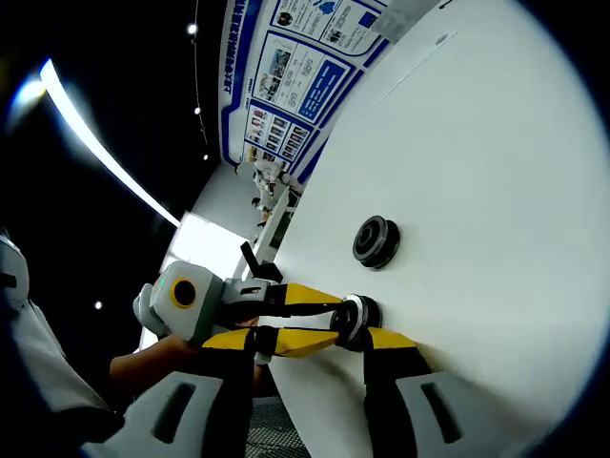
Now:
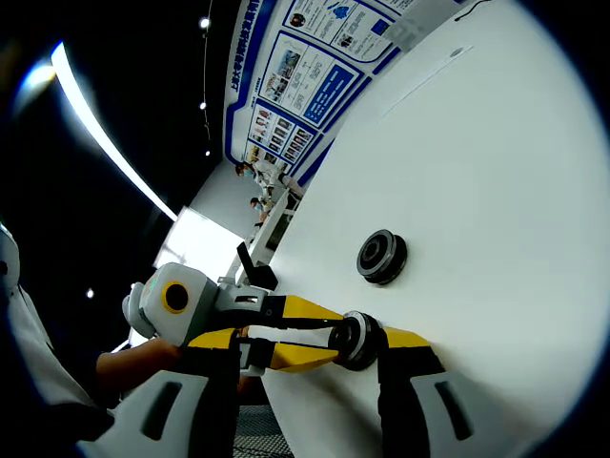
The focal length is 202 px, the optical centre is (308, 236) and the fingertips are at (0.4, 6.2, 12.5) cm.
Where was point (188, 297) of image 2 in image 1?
[195, 292]
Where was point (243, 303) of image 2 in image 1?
[248, 295]
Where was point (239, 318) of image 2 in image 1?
[245, 309]
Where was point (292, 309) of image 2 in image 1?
[293, 296]
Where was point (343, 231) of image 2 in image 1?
[341, 221]
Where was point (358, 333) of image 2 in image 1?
[356, 314]
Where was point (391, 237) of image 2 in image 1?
[383, 221]
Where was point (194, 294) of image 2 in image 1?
[201, 289]
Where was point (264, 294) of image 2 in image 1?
[267, 284]
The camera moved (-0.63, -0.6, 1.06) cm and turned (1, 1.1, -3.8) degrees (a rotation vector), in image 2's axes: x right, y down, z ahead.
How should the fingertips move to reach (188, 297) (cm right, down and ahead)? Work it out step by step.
Match in image 1: (195, 292)
Lens distortion: too large to triangulate
Estimated depth: about 13.9 cm
Right of the camera: about -9.9 cm
Down from the camera: about 5.0 cm
From the fingertips = (right, down, depth) - fingertips = (-9.9, 5.0, 13.9) - (0.4, 6.2, 12.5) = (-10.3, -1.2, 1.4) cm
Between the fingers? no
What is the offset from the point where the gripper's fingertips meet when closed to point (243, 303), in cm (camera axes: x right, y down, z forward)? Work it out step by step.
Match in image 1: (248, 295)
Lens distortion: small
With the camera's turn undone = (248, 295) rotated by (-1, -1.1, 3.8) degrees = (239, 295)
Parallax in y = 295 - 303 = -8 px, too small to triangulate
Estimated depth: about 16.6 cm
Right of the camera: about -5.8 cm
Down from the camera: about 6.0 cm
From the fingertips = (right, down, depth) - fingertips = (-5.8, 6.0, 16.6) - (0.4, 6.2, 12.5) = (-6.2, -0.2, 4.1) cm
Between the fingers? no
